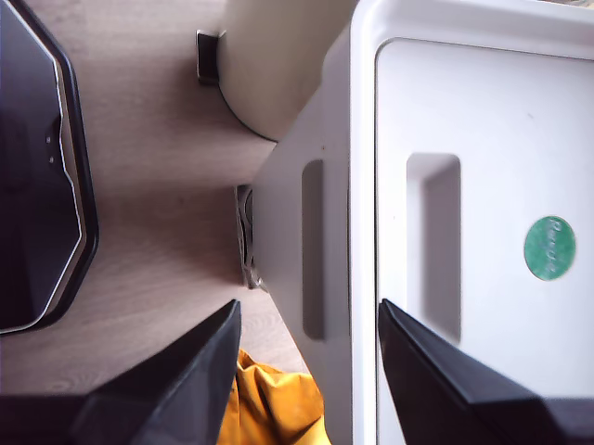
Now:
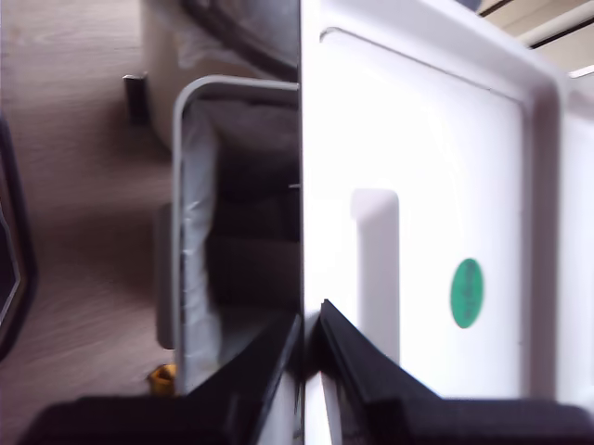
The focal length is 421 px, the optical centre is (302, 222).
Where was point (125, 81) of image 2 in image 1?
[198, 37]
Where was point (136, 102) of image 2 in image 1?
[207, 60]
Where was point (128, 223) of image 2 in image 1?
[190, 189]
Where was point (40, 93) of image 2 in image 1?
[109, 45]
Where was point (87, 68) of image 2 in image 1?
[158, 21]
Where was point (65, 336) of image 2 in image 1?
[121, 300]
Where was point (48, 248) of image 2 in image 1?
[109, 209]
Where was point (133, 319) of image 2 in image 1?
[189, 289]
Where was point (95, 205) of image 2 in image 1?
[158, 167]
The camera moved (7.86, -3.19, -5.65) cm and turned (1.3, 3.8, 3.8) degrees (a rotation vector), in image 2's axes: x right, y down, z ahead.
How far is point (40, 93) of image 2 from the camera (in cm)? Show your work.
Match in image 1: (109, 45)
Lens distortion: small
Corrected for the turn = (109, 45) rotated by (-1.3, -3.8, -3.8) degrees = (65, 65)
Parallax in y = 65 - 93 = -28 px
Pixels from centre = 65 - 222 = -157 px
Depth = (focal length * move down - pixels from centre * move ahead) / parallax = (421 * (-3.19) - (-157) * (-5.65)) / (-28) = (-1342.99 - 887.05) / (-28) = -2230.04 / (-28) = 79.6 cm
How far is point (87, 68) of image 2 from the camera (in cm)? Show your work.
Match in image 1: (158, 21)
Lens distortion: small
Corrected for the turn = (158, 21) rotated by (-1.3, -3.8, -3.8) degrees = (115, 39)
Parallax in y = 39 - 68 = -29 px
Pixels from centre = 39 - 222 = -183 px
Depth = (focal length * move down - pixels from centre * move ahead) / parallax = (421 * (-3.19) - (-183) * (-5.65)) / (-29) = (-1342.99 - 1033.95) / (-29) = -2376.94 / (-29) = 82.0 cm
